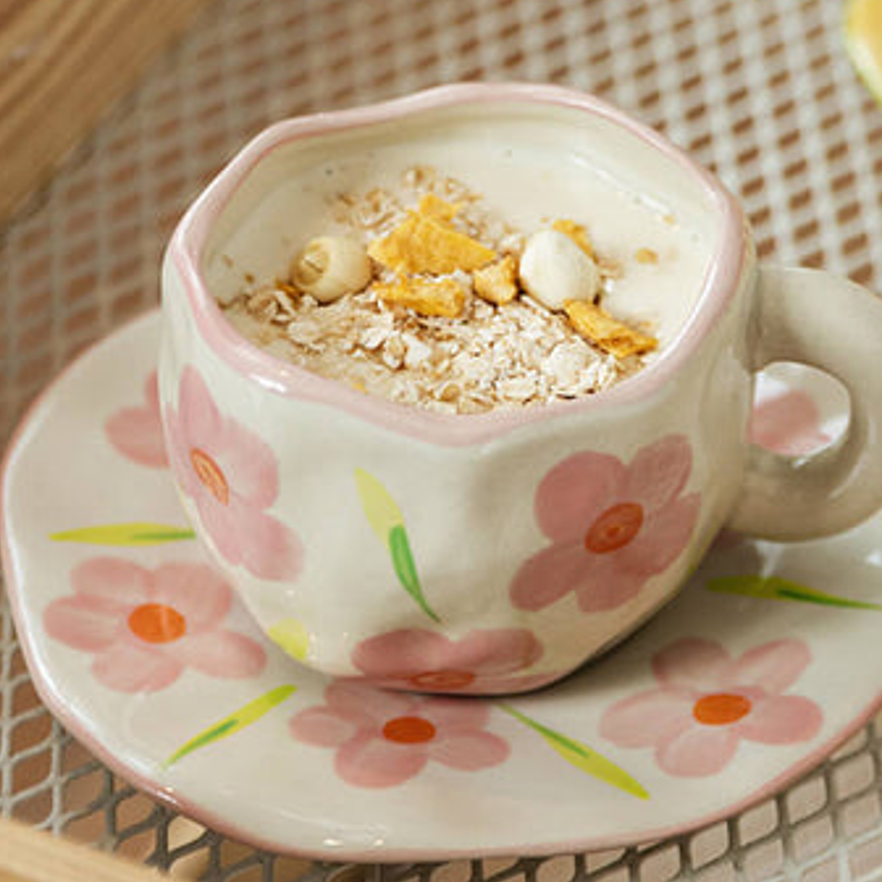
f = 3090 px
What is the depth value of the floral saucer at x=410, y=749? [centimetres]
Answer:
around 50.9 cm
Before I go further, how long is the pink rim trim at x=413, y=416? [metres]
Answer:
around 0.088 m
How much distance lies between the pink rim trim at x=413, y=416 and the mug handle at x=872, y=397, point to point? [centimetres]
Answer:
around 8.3 cm
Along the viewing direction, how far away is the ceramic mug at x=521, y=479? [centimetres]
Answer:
around 47.0 cm
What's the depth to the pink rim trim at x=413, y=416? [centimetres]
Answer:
around 46.7 cm
